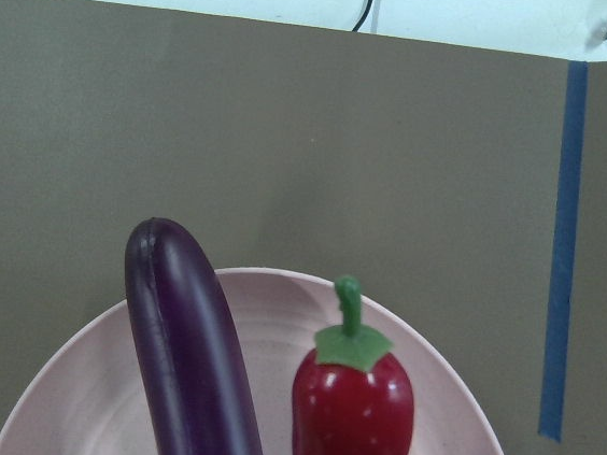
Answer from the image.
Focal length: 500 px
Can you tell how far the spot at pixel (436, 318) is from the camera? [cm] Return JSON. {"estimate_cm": 24.6}
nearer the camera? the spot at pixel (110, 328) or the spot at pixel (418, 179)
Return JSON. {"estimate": "spot at pixel (110, 328)"}
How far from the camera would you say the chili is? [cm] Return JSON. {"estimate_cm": 13.9}
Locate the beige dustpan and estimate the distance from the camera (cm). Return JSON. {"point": null, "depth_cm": null}
